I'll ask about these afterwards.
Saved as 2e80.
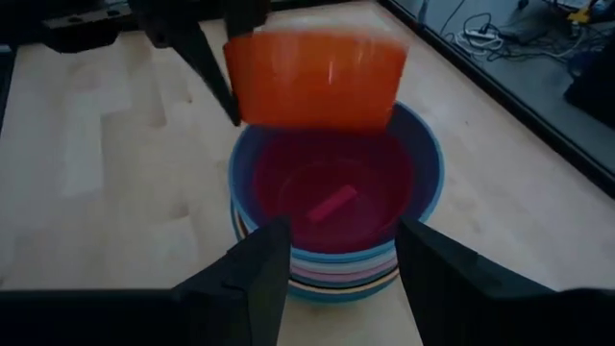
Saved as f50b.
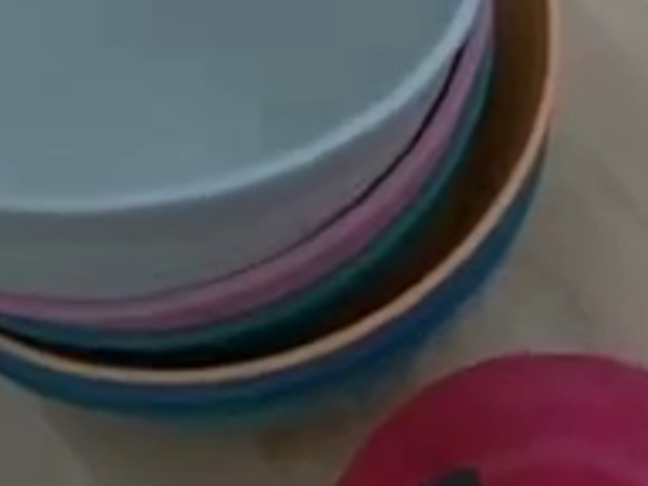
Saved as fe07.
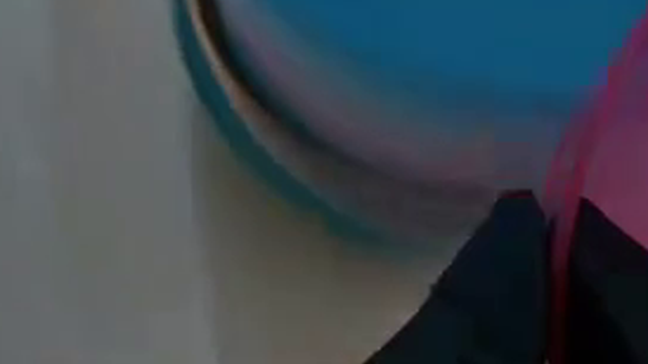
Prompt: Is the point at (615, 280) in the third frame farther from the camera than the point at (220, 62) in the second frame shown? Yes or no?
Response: no

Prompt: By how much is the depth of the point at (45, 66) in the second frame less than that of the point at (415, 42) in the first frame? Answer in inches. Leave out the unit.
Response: 15.5

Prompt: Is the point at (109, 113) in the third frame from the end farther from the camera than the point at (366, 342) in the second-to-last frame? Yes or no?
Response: yes

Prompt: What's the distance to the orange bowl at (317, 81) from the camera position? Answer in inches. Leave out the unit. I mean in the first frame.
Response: 6.7

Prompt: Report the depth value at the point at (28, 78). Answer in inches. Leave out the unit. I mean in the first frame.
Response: 19.6

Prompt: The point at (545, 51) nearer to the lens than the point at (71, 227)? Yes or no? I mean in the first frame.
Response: no

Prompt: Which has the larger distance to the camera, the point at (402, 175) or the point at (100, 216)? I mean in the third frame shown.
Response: point at (100, 216)

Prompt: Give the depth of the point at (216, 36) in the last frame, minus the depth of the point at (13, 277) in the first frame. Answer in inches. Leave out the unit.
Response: -4.0

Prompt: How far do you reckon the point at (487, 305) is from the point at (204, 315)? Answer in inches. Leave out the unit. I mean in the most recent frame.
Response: 8.0

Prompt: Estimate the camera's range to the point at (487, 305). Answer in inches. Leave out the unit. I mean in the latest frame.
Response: 2.8

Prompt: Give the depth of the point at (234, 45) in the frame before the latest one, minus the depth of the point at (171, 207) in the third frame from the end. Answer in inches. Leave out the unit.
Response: -4.5

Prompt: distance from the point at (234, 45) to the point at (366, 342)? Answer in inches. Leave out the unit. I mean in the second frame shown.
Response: 2.7

